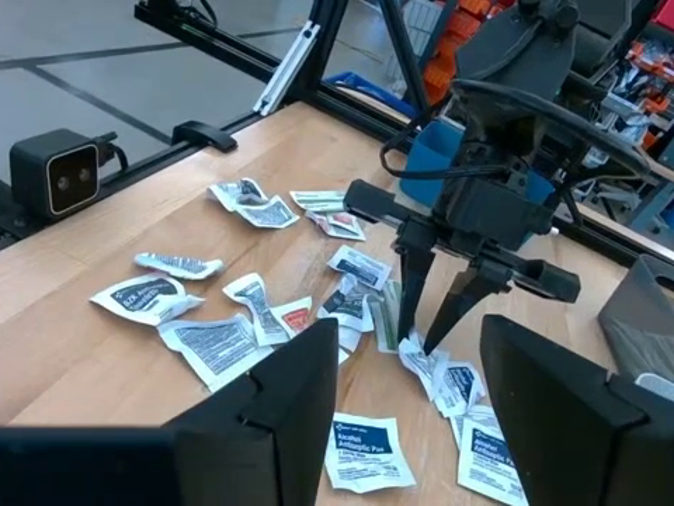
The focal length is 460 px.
1. Horizontal alignment with the small white packet near column 183, row 267 requires moving which way, left or right?
Left
2. Still short of the small white packet near column 183, row 267 after the jaws advance 47 cm straight ahead? True or false?
False
